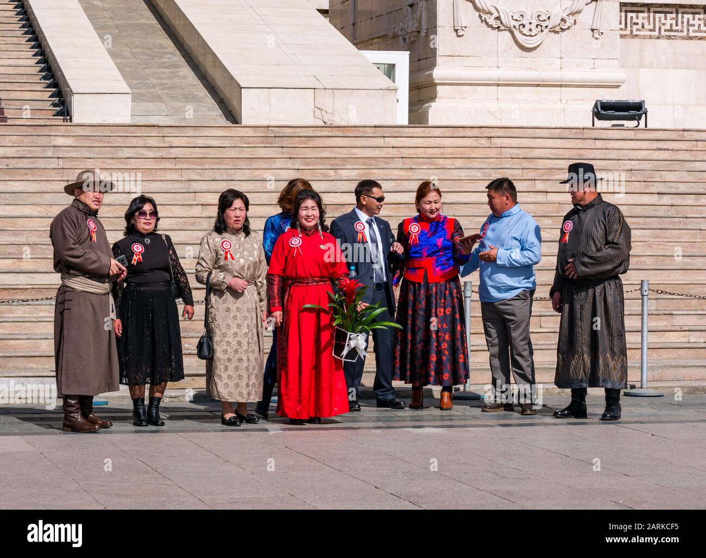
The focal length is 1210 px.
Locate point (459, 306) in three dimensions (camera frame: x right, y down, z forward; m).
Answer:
(0.85, 0.22, 9.69)

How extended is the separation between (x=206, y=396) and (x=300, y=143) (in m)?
5.88

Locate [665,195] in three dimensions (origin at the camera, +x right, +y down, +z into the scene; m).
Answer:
(3.80, -1.01, 14.66)

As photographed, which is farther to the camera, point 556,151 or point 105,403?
point 556,151

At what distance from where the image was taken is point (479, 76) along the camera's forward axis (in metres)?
20.9

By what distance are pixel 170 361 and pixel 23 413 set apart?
1.26m

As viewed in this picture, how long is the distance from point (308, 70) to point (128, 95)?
2893 millimetres

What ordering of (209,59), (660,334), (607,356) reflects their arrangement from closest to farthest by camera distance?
(607,356) < (660,334) < (209,59)

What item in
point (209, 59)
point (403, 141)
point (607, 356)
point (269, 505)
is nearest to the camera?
point (269, 505)

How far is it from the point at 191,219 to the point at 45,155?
7.67 feet

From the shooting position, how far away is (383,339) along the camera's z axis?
9.74m

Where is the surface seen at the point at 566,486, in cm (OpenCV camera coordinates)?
(118, 114, 664)

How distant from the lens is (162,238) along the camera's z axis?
8898mm

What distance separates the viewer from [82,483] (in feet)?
21.6

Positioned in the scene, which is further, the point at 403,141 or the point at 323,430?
the point at 403,141

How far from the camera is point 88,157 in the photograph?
1423 cm

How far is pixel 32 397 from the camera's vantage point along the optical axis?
9.75 meters

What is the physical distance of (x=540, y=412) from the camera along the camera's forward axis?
31.4 feet

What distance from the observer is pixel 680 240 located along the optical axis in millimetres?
13461

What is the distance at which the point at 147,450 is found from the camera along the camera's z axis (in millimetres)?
7617

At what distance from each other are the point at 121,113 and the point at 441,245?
8298 mm

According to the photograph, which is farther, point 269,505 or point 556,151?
point 556,151

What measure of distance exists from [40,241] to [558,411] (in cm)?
574
